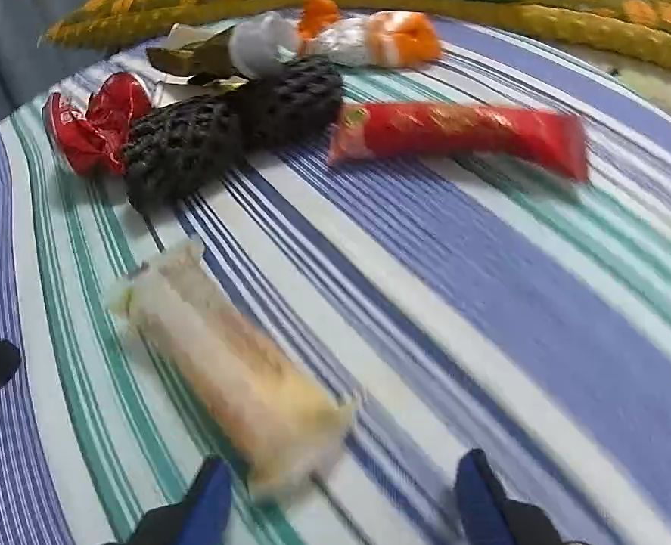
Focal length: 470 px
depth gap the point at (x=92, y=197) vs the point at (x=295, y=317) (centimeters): 7.3
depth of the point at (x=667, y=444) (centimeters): 12.0
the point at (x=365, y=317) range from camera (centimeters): 16.6
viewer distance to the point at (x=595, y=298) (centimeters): 16.3
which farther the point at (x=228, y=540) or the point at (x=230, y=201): point at (x=230, y=201)
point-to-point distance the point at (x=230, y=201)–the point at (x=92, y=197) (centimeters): 9.2
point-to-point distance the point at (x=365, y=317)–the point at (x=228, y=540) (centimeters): 8.9
